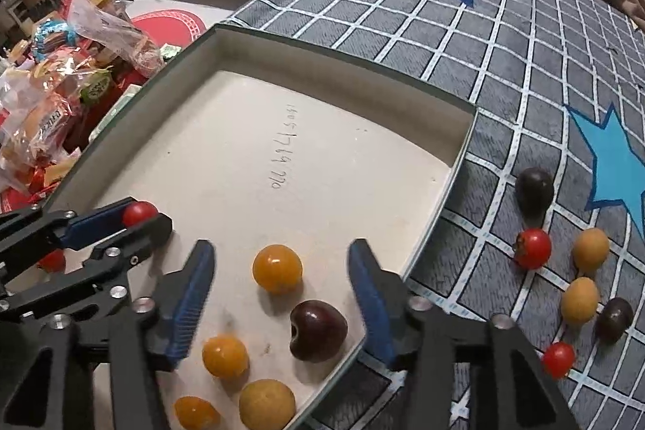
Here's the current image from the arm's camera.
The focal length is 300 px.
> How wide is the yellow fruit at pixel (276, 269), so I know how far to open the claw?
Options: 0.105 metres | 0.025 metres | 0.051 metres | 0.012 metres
0.025 metres
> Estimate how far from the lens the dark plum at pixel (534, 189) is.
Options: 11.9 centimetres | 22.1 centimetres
11.9 centimetres
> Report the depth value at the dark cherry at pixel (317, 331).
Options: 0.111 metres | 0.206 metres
0.111 metres
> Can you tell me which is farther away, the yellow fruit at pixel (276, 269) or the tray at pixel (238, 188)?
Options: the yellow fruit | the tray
the tray
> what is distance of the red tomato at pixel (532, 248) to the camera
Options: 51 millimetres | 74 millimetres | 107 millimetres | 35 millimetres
107 millimetres
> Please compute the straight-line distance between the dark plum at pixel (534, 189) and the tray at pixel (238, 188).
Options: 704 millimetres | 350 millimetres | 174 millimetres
174 millimetres
